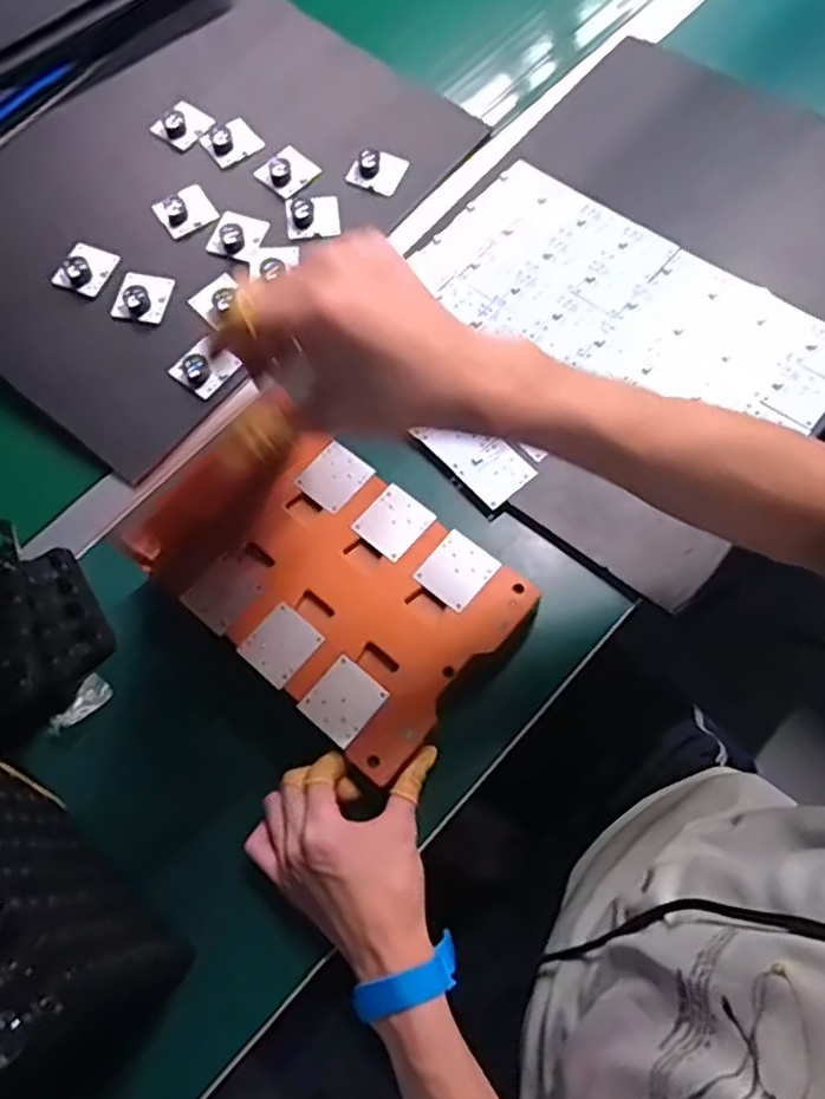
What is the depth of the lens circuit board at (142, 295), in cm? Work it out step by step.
Opposite edges: (117, 293), (168, 303)
Real size ≈ 4.8 cm
Size in the image = √((168 - 117)² + (303 - 293)²) = 52 px
Focal length ≈ 730 px
Depth = focal length × real size / size in the image = 730 × 4.8 / 52 = 67.4 cm
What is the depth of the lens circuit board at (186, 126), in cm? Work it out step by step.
Opposite edges: (198, 109), (167, 142)
Real size ≈ 4.6 cm
Size in the image = √((198 - 167)² + (142 - 109)²) = 45 px
Depth = focal length × real size / size in the image = 730 × 4.6 / 45 = 74.6 cm
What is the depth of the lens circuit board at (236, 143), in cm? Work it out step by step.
Opposite edges: (212, 159), (250, 127)
Real size ≈ 4.9 cm
Size in the image = √((250 - 212)² + (159 - 127)²) = 50 px
Depth = focal length × real size / size in the image = 730 × 4.9 / 50 = 71.5 cm
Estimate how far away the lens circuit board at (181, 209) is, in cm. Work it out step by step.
Opposite edges: (162, 225), (209, 199)
Real size ≈ 5.1 cm
Size in the image = √((209 - 162)² + (225 - 199)²) = 54 px
Depth = focal length × real size / size in the image = 730 × 5.1 / 54 = 68.9 cm
